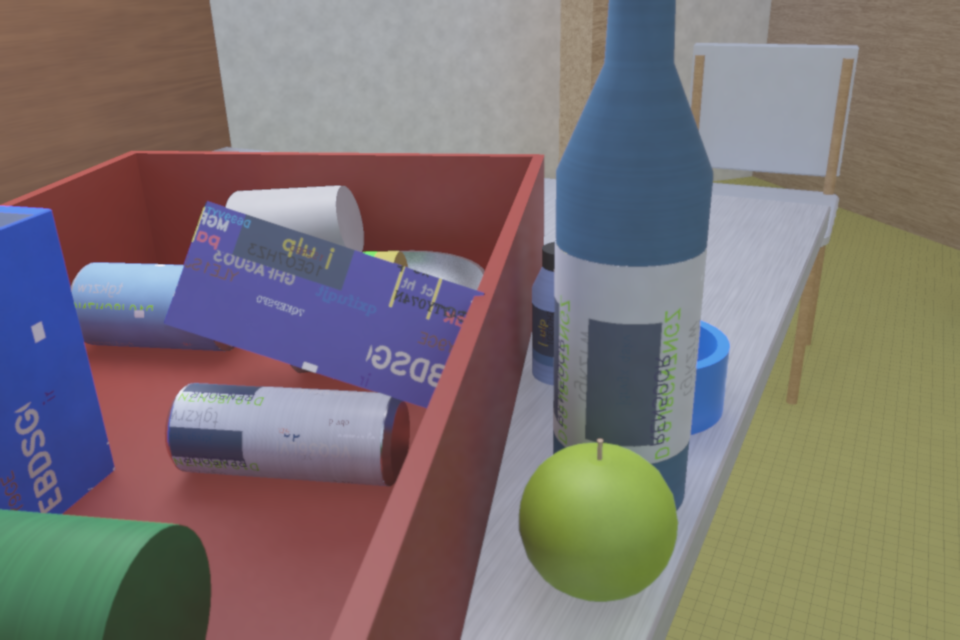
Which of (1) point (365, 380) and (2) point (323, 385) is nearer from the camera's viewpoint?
(1) point (365, 380)

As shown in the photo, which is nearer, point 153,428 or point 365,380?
point 365,380

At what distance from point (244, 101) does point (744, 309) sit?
116.53 inches

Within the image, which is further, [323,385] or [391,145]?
[391,145]

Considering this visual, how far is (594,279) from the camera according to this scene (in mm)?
393

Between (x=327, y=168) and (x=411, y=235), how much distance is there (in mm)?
99

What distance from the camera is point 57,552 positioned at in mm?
284

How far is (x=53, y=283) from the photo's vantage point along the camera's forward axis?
44.1cm

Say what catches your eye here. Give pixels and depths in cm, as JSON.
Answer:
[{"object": "can", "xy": [288, 433], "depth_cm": 45.8}]

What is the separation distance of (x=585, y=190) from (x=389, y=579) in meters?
0.208

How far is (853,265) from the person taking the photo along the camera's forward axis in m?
3.047

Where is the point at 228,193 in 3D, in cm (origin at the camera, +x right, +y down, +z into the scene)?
(-24.1, -12.1, 78.7)

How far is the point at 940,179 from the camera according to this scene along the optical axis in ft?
10.476

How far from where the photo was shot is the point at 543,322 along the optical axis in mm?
576

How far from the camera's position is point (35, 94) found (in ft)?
3.491

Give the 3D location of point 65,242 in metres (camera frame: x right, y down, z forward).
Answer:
(-0.348, -0.065, 0.689)

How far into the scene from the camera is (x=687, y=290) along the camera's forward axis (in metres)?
0.396

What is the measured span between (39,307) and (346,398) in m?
0.168
